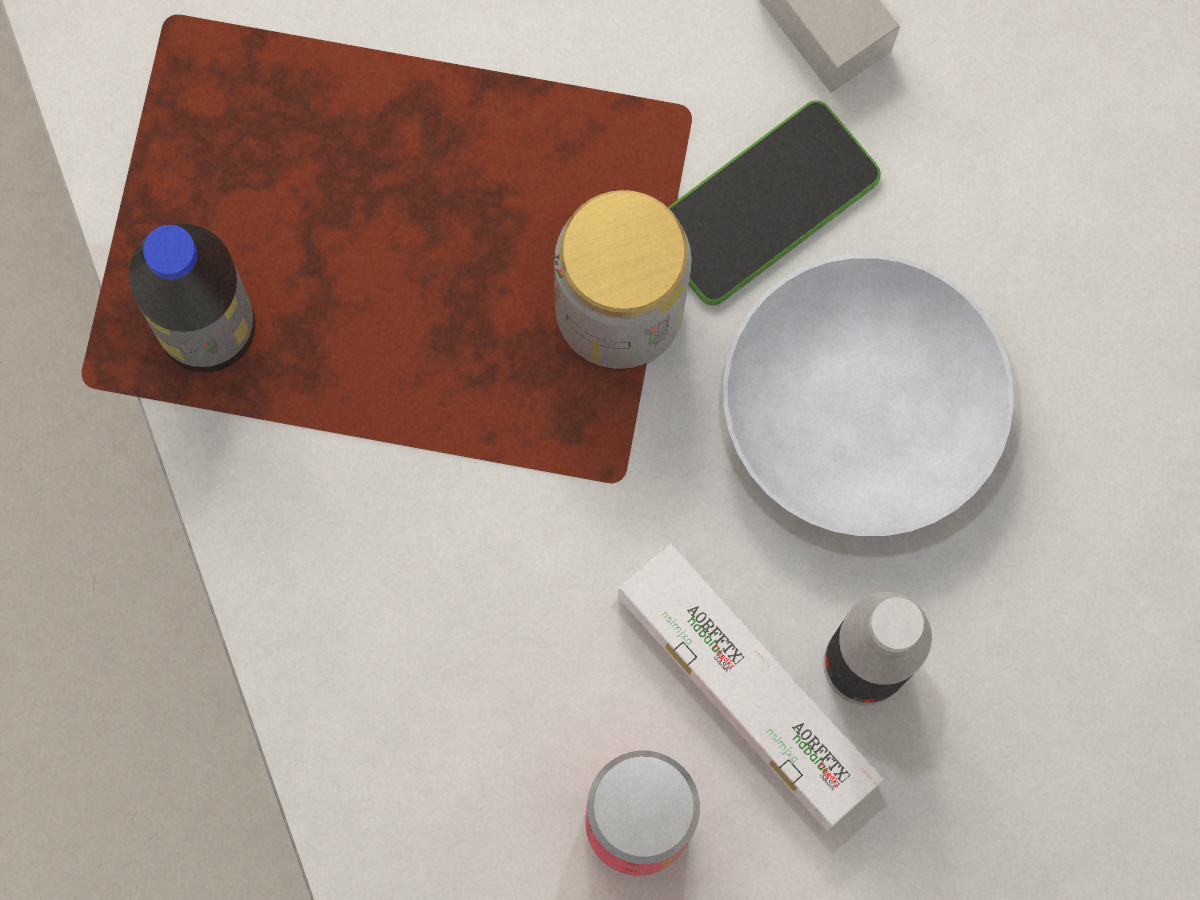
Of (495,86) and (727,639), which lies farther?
(495,86)

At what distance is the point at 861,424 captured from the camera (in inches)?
68.14

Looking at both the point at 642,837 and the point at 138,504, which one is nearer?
the point at 642,837

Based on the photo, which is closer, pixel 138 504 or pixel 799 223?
pixel 799 223

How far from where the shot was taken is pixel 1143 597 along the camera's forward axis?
1713 millimetres

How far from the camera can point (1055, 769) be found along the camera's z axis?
1.69 m

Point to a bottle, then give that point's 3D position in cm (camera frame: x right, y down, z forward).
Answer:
(192, 297), at (-24.4, -9.1, 160.4)

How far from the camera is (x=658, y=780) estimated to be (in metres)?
1.56

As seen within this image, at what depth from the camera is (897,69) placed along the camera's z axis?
178.8cm

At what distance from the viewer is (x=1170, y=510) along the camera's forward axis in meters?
1.73

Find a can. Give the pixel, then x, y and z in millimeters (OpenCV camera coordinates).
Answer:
[641, 812], at (24, 211, 1558)

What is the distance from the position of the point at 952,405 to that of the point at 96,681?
1022 mm

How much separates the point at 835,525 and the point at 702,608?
99 mm

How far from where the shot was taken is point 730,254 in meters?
1.75

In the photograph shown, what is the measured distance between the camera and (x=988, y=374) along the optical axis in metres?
1.71

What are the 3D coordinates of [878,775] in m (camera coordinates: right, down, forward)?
(0.172, 0.201, 1.650)

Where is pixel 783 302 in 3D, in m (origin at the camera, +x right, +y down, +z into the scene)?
(0.118, -0.095, 1.720)

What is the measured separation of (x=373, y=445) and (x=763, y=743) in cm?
31.7

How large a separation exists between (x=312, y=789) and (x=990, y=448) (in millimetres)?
479
